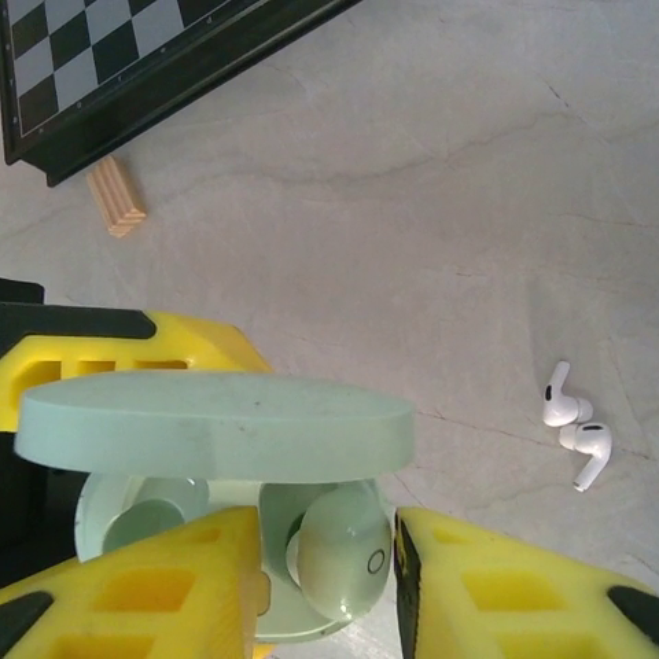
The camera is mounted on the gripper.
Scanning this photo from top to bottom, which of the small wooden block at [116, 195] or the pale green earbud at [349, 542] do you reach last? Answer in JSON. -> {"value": "the pale green earbud"}
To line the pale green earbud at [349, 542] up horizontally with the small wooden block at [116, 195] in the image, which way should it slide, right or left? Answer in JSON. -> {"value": "left"}
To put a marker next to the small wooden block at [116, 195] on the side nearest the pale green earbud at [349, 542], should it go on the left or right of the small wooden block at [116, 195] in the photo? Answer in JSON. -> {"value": "right"}
